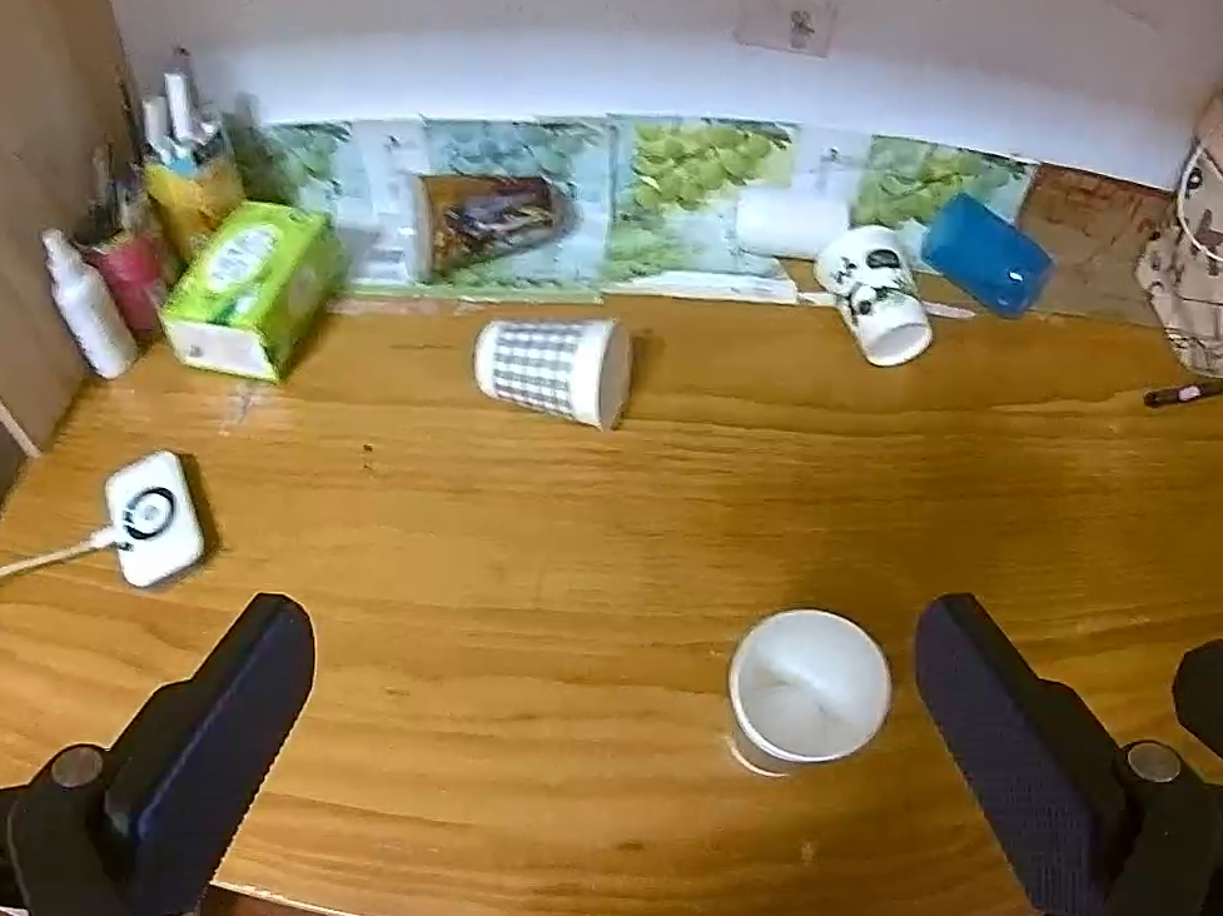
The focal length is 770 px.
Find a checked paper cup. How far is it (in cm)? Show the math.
Position in the image: (551, 368)
Edges: (552, 318), (552, 417)
Size in the image = 417 - 318 = 99 px
Real size ≈ 6.2 cm
Distance from the camera = focal length × real size / size in the image = 770 × 6.2 / 99 = 48.2 cm
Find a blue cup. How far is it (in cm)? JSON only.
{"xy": [983, 268], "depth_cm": 57.3}
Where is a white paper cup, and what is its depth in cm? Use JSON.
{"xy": [808, 687], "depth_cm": 32.5}
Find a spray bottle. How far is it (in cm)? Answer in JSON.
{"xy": [92, 318], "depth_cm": 48.9}
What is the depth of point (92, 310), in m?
0.486
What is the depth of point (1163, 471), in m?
0.480
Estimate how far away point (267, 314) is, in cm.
49.6
